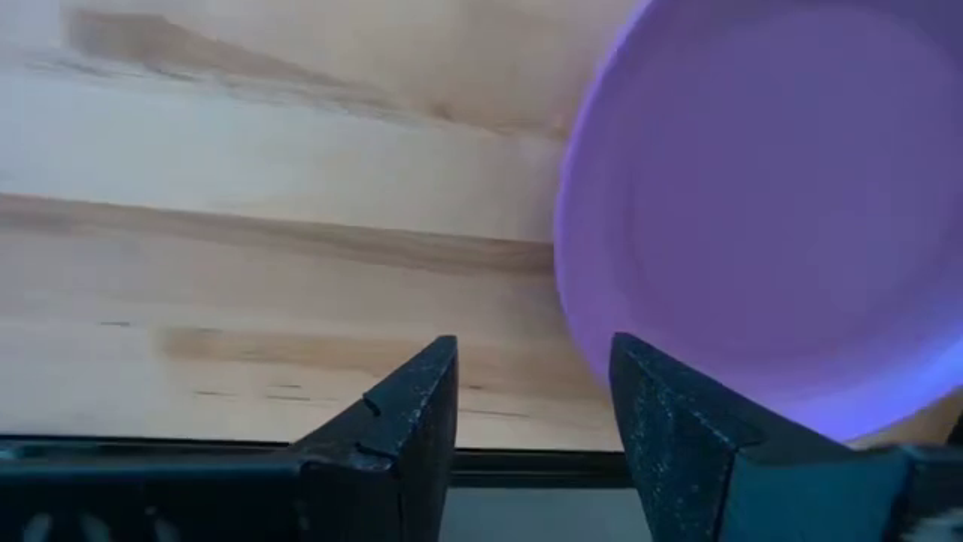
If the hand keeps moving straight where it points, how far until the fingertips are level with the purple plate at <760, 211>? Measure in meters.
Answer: Approx. 0.082 meters.
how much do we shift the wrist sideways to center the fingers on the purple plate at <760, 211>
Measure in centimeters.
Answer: Right by 9.0 centimeters.
